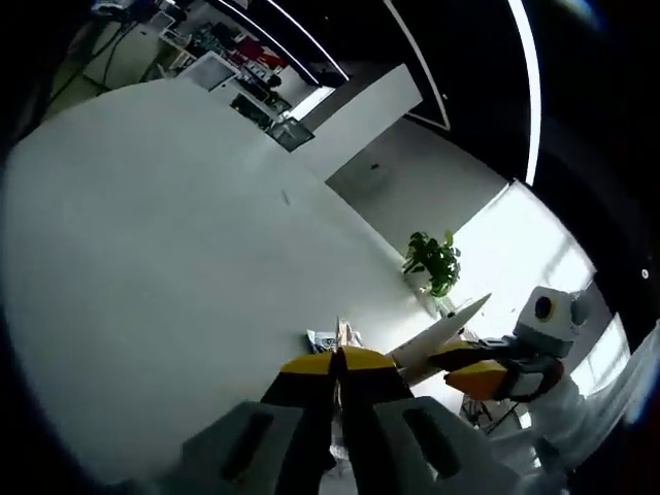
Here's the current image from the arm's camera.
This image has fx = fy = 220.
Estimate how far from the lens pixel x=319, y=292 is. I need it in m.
Somewhere near 0.297 meters.
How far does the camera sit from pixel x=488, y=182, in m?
2.339 meters, roughly.
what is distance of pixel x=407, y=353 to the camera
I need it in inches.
9.6 inches from the camera.
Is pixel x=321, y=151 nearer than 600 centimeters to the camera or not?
Yes.
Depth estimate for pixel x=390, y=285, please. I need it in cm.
I'd estimate 69.0 centimeters.
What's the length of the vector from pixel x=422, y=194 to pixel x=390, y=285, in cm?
253.5 centimeters
